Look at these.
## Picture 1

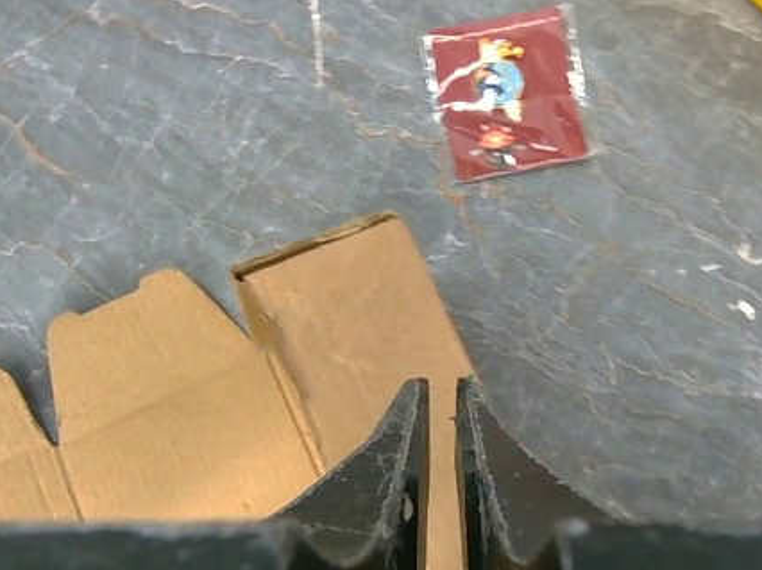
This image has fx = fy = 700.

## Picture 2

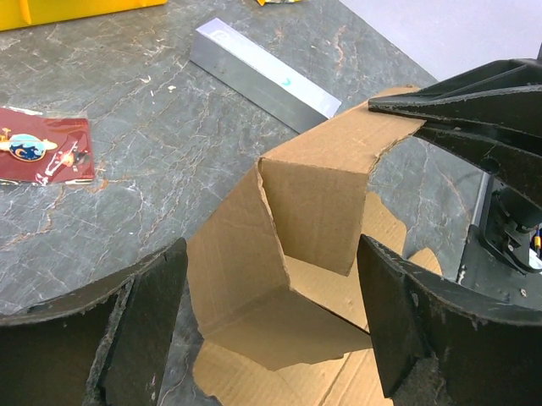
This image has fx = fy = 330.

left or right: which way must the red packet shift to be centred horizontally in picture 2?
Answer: right
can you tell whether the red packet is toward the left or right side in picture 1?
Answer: right
